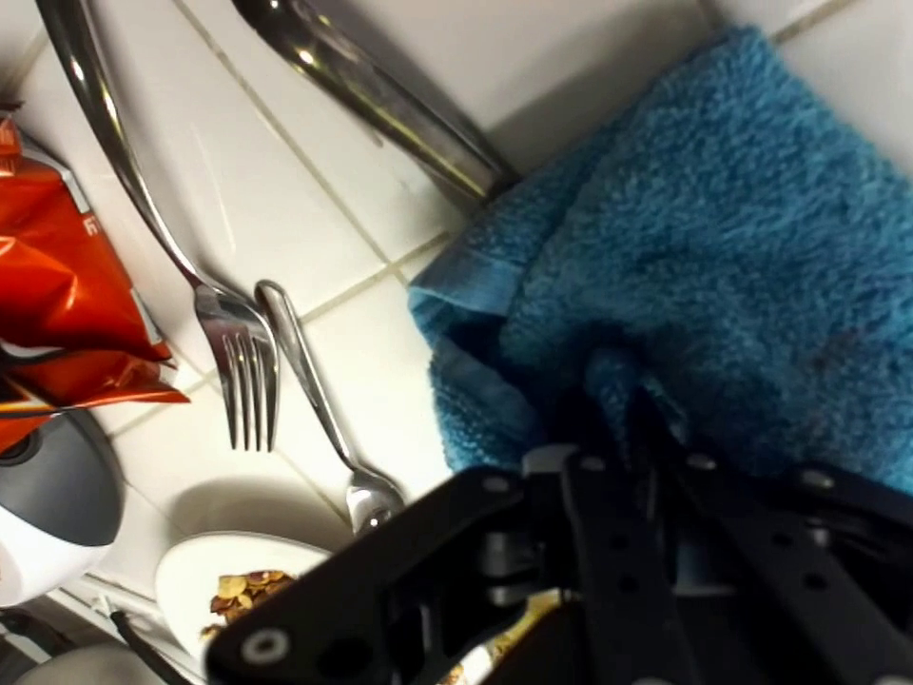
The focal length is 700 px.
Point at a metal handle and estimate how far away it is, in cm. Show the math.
Position in the image: (379, 104)
Edge pixels: (355, 114), (387, 74)
Size in the image = √((387 − 355)² + (114 − 74)²) = 51 px
Real size ≈ 1.3 cm
Depth = focal length × real size / size in the image = 700 × 1.3 / 51 = 17.8 cm
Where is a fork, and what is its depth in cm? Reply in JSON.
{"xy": [231, 322], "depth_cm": 24.6}
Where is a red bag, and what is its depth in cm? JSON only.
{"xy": [13, 277], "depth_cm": 23.2}
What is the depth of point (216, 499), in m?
0.334
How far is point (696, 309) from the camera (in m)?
0.156
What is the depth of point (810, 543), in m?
0.096
